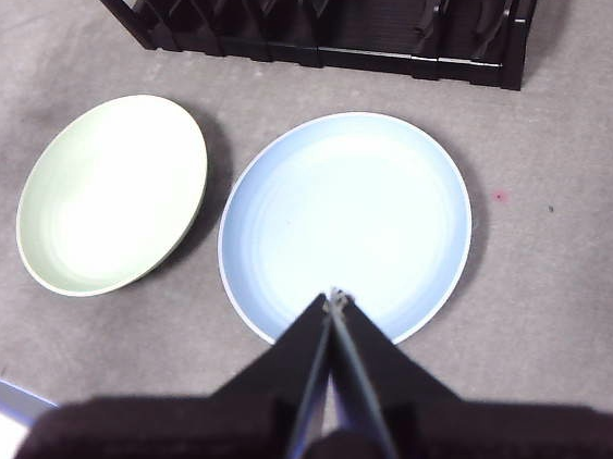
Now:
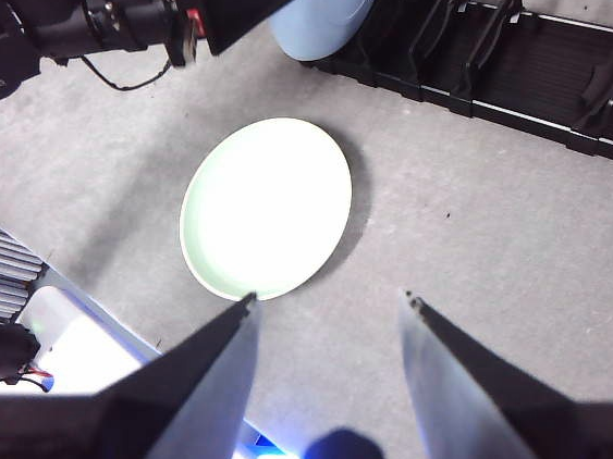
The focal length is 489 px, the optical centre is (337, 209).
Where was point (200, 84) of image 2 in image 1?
[36, 87]
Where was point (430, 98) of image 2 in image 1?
[279, 55]
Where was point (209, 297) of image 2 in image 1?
[61, 303]
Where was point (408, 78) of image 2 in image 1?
[253, 38]
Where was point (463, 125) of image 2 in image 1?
[314, 76]
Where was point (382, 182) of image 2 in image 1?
[242, 144]
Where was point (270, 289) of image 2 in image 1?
[130, 279]
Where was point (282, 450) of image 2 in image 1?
hidden
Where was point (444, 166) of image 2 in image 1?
[302, 117]
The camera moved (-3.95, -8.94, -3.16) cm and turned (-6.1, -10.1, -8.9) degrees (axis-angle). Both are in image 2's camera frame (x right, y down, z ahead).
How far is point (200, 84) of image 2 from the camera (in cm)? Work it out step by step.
Same point in image 1: (36, 87)
Lens distortion: small
With the camera's turn undone = (36, 87) rotated by (6.1, 10.1, 8.9) degrees = (160, 6)
Parallax in y = 6 - 84 = -78 px
Pixels from centre = 6 - 209 = -203 px
Depth = (focal length * move down - pixels from centre * move ahead) / parallax = (489 * (-8.94) - (-203) * (-3.16)) / (-78) = (-4371.66 - 641.48) / (-78) = -5013.14 / (-78) = 64.3 cm
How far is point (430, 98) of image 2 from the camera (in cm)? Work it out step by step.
Same point in image 1: (279, 55)
Lens distortion: small
With the camera's turn undone = (279, 55) rotated by (6.1, 10.1, 8.9) degrees = (394, -5)
Parallax in y = -5 - 98 = -103 px
Pixels from centre = -5 - 209 = -214 px
Depth = (focal length * move down - pixels from centre * move ahead) / parallax = (489 * (-8.94) - (-214) * (-3.16)) / (-103) = (-4371.66 - 676.24) / (-103) = -5047.9 / (-103) = 49.0 cm
